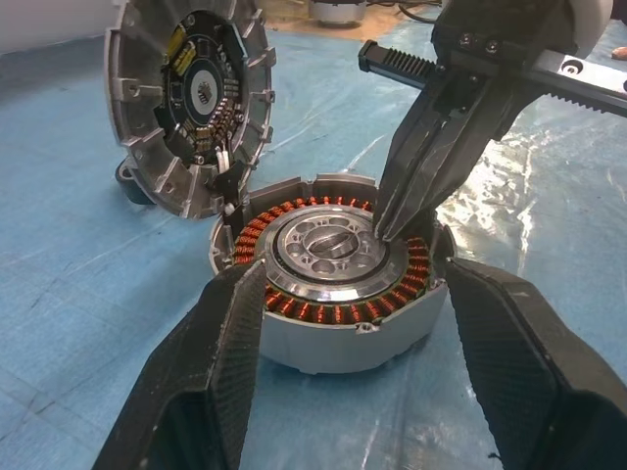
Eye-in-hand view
(1) Quick one: the surface at 214,123 nearer the lens than the surface at 497,263?
Solution: Yes
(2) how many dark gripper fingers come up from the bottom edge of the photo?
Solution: there are two of them.
(3) So how far away from us is the surface at 552,190 in this picture? Answer in a sentence.
Solution: From the viewpoint of this photo, the surface at 552,190 is 23.5 centimetres away.
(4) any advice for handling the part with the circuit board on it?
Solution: hold the metal rim, avoid the electronics
(5) Distance from the surface at 36,225 to the round lid at 190,98? Answer in a sentence.
Solution: The Euclidean distance from the round lid at 190,98 to the surface at 36,225 measures 13.3 centimetres.
(6) please estimate depth for the surface at 36,225
Answer in a sentence.
Solution: The surface at 36,225 has a depth from the camera of 20.4 centimetres.
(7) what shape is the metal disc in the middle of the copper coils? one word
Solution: round
